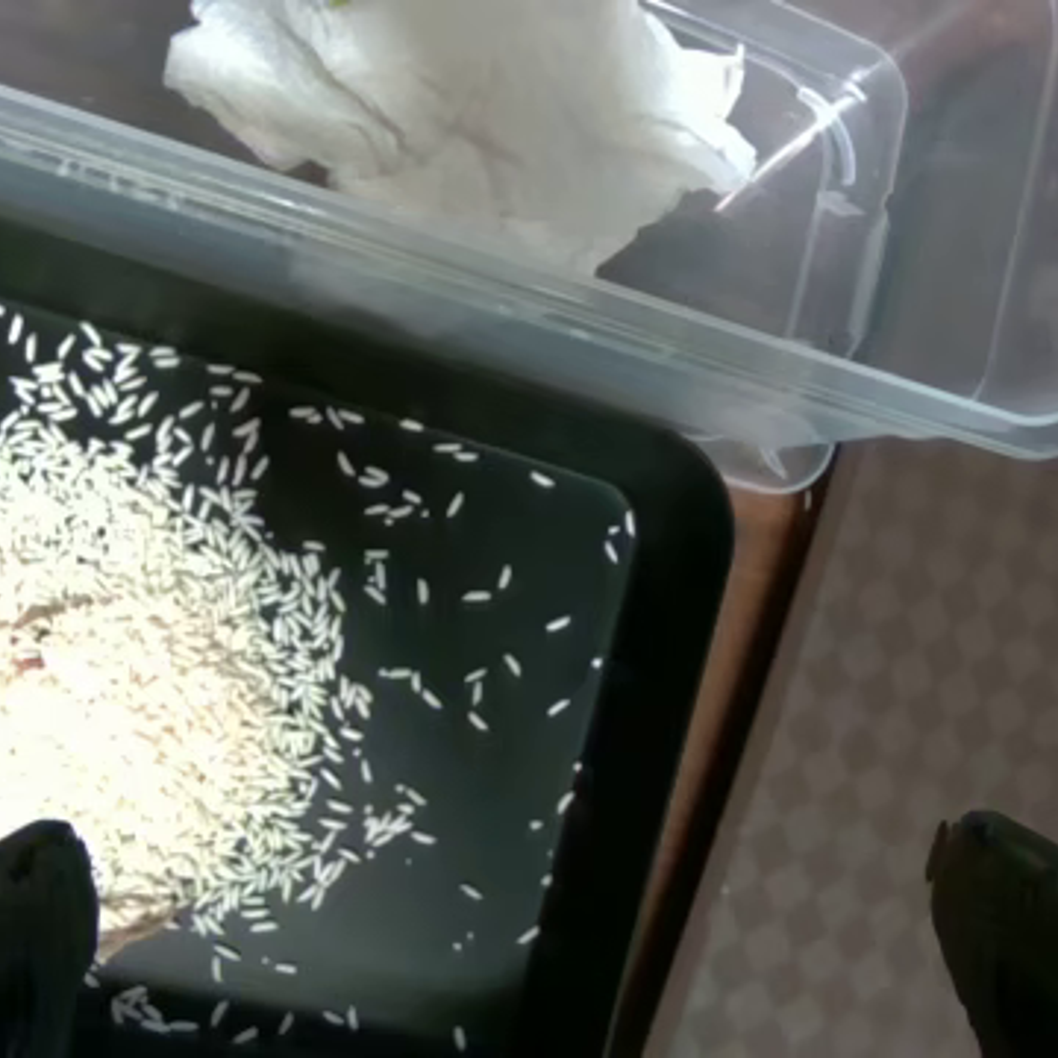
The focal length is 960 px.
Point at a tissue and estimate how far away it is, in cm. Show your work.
Pixel: (509, 116)
Endpoints: (239, 136), (742, 136)
Size in pixels = 742 - 239 = 503 px
True size ~ 12.8 cm
Depth = focal length * true size / size in pixels = 960 * 12.8 / 503 = 24.4 cm
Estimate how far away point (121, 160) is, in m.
0.146
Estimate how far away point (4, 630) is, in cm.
23.2
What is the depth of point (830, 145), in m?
0.283
